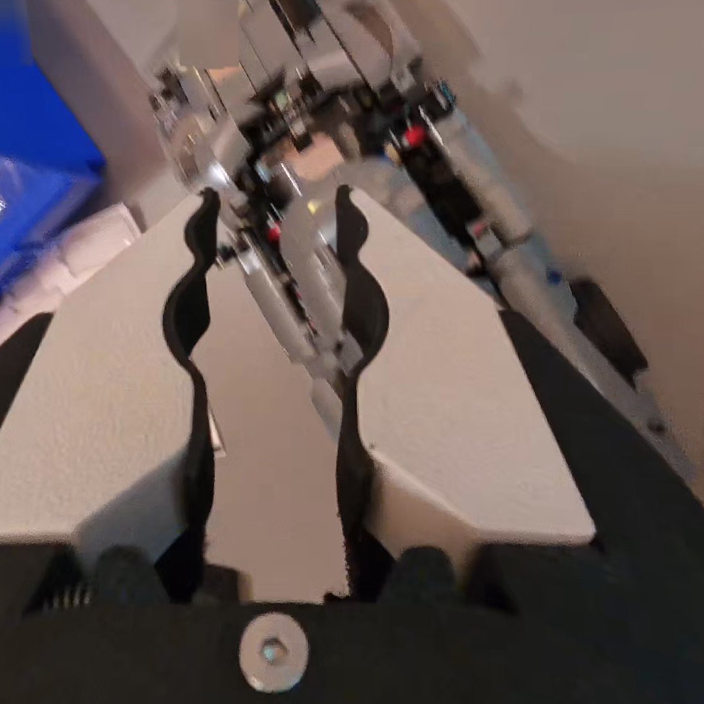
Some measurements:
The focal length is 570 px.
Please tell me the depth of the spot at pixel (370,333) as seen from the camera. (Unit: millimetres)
Approx. 99 millimetres

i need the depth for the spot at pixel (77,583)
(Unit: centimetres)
Approx. 6.6 centimetres

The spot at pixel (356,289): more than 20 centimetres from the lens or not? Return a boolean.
False

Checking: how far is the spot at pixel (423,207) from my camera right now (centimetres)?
Approx. 22.2 centimetres

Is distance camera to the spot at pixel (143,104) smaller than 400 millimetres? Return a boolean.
True

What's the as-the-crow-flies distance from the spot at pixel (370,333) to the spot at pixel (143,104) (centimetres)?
Approx. 26.8 centimetres

